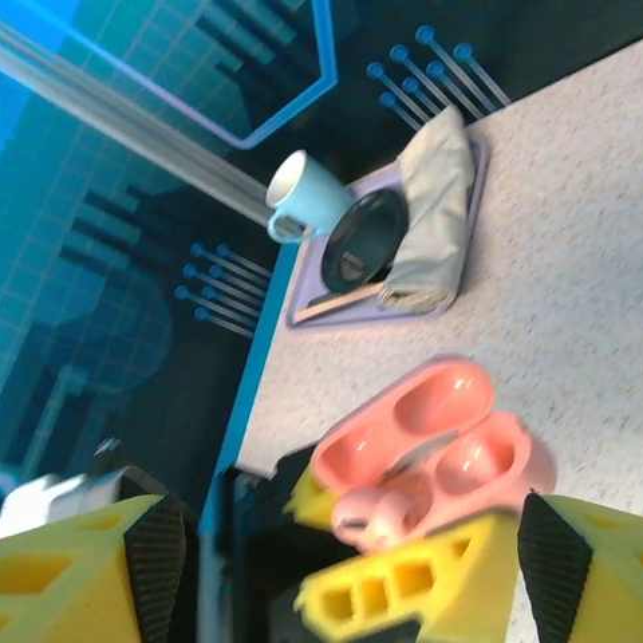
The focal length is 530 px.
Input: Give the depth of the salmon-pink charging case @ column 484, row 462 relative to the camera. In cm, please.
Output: 14
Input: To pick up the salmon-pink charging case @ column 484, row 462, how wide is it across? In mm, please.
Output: 39
